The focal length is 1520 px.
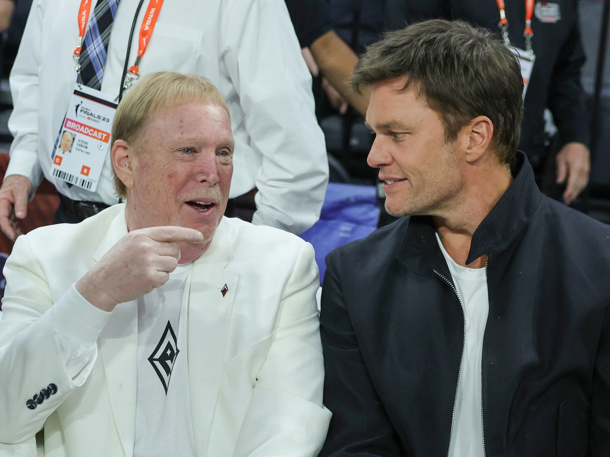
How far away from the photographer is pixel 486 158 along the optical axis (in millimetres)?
3954

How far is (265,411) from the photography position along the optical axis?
12.0ft

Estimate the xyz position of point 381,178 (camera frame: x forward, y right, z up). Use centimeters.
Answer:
(397, 20, 13)

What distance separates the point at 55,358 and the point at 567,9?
3998mm

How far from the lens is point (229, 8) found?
5.04 m

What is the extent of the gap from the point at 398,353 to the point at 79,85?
6.13ft

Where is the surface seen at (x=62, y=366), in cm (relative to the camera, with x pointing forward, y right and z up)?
(341, -54, -31)

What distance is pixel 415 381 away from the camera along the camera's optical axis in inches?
145

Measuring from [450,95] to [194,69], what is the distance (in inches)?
57.5

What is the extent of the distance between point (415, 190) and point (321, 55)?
7.54ft

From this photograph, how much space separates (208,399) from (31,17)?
2.38 meters

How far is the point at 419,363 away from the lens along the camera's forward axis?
3.72 meters

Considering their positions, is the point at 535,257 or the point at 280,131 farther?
the point at 280,131

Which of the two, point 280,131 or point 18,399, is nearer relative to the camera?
point 18,399

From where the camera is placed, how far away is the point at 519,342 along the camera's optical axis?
3598mm

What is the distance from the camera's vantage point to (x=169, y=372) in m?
3.82

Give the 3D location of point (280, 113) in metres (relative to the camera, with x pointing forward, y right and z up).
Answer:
(5.13, -0.08, 0.39)

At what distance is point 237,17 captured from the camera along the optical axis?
5021mm

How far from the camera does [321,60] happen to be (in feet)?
20.0

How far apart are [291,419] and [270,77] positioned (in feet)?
5.78
